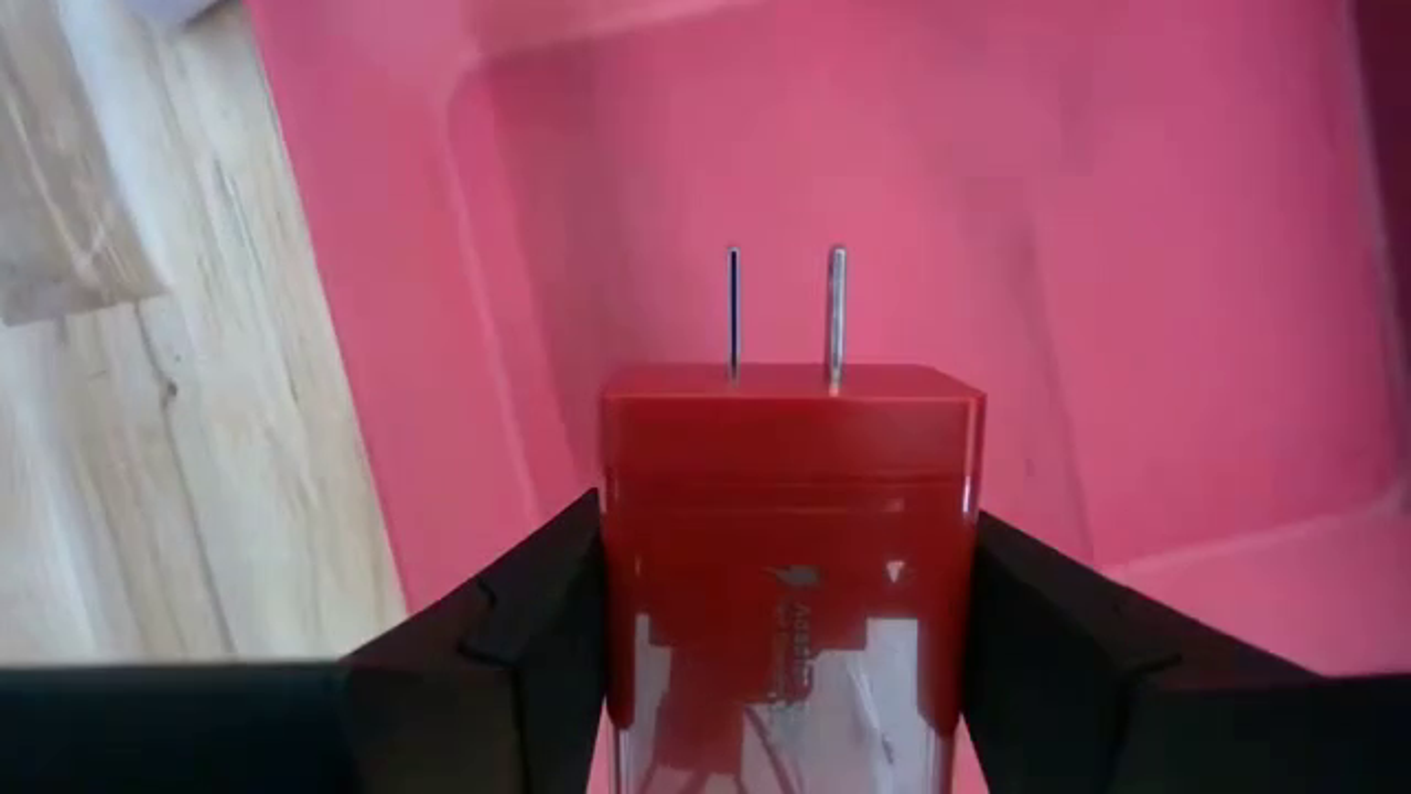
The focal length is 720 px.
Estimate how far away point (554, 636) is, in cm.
7.1
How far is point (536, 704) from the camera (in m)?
0.067
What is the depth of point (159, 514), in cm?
18.2
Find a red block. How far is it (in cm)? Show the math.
Position in the image: (788, 477)
Edge pixels: (609, 577), (966, 577)
Apparent span = 966 - 609 = 357 px
True span ≈ 4.2 cm
Distance = focal length · true span / apparent span = 720 · 4.2 / 357 = 8.5 cm
